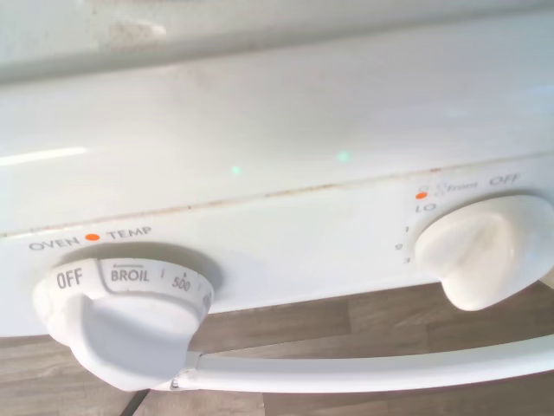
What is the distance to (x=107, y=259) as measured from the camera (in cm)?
16.2

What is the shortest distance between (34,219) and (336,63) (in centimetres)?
9.6

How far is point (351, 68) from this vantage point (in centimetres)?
13.6

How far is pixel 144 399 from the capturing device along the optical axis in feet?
3.38

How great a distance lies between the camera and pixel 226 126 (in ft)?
0.45

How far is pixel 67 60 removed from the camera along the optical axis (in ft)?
0.48

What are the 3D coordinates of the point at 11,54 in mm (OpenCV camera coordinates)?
(-76, -44, 147)

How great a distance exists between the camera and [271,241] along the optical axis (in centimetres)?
17.9

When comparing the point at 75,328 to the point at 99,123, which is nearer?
the point at 99,123

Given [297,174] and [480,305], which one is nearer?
[297,174]

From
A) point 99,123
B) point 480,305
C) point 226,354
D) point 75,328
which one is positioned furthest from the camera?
point 226,354

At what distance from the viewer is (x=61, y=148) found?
0.14m

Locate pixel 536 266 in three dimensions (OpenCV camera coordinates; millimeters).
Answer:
(82, 18, 170)

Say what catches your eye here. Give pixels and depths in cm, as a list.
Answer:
- oven knob (118, 333): 16.6 cm

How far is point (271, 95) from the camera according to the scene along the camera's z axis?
5.35 inches

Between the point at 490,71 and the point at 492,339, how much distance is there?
102.8 cm

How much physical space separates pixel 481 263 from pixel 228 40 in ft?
0.36

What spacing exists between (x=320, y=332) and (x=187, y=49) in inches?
37.65
